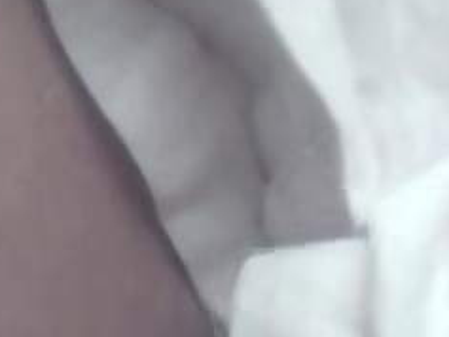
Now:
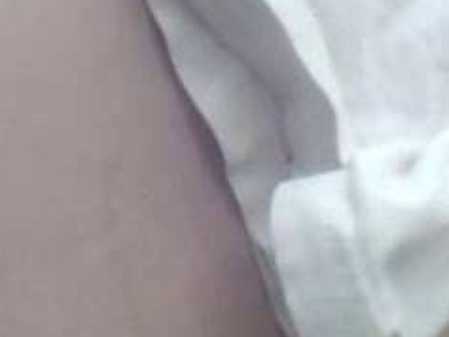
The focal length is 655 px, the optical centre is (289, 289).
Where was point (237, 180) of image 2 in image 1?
[177, 222]
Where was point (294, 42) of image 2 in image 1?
out of view
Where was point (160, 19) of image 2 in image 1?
out of view
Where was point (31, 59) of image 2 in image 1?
out of view
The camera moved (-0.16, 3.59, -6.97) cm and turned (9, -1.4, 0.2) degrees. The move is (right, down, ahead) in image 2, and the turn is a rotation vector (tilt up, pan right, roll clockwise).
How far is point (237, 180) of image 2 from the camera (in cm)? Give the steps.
Match in image 1: (177, 222)
Lens distortion: small
Without the rotation = (177, 222) rotated by (-9, 1.4, -0.2) degrees = (194, 326)
Disparity in y = 326 − 180 = 146 px
Pixels from centre = 326 − 289 = 37 px
Depth = (focal length × move down − pixels from centre × move ahead) ÷ disparity = (655 × 3.59 − 37 × (-6.97)) ÷ 146 = (2351.45 − (-257.89)) ÷ 146 = 2609.34 ÷ 146 = 17.9 cm
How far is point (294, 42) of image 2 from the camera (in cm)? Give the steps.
Match in image 1: out of view, so can't triangulate
Estimated depth ≈ 15.2 cm
